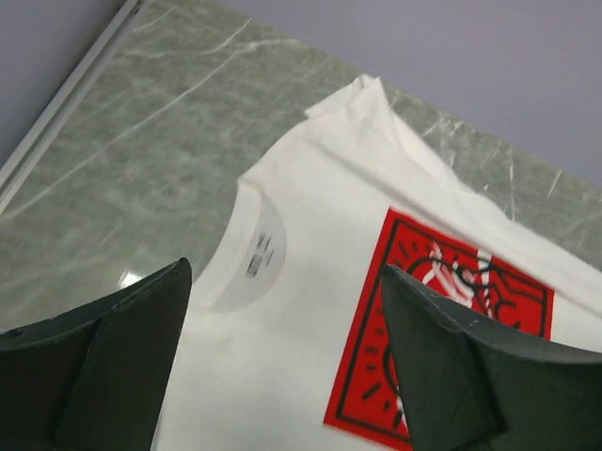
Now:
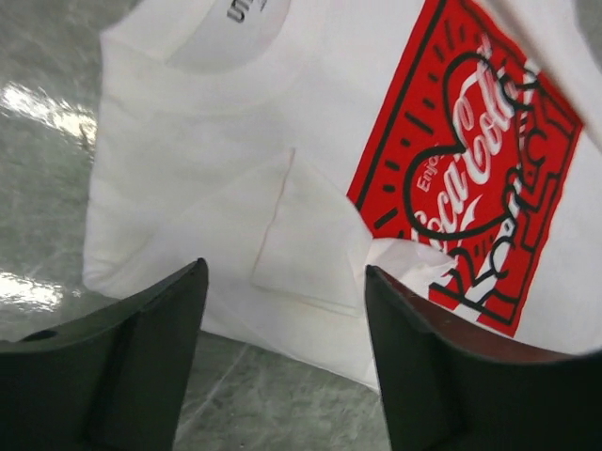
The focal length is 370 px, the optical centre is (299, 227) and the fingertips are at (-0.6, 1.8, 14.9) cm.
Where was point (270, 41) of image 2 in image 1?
[271, 285]
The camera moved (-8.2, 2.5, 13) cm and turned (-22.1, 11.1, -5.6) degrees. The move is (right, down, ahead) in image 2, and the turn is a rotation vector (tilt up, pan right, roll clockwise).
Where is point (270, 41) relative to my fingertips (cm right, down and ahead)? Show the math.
In image 1: (271, 285)
Lens distortion: small
With the camera's turn undone = (271, 285) rotated by (22.1, -11.1, 5.6) degrees = (196, 133)
Shift in y = 133 - 41 = 92 px
Pixels from centre = 133 - 227 = -94 px
Depth = (focal length * move down - pixels from centre * move ahead) / shift = (370 * 2.5 - (-94) * 13) / 92 = (925 - (-1222)) / 92 = 2147 / 92 = 23.3 cm
Right of the camera ≈ -1.9 cm
Down from the camera ≈ -11.9 cm
From the fingertips = (right, down, depth) - fingertips = (-1.9, -11.9, 23.3) - (-0.6, 1.8, 14.9) = (-1.3, -13.7, 8.4) cm
Is that point where the fingertips would close? no
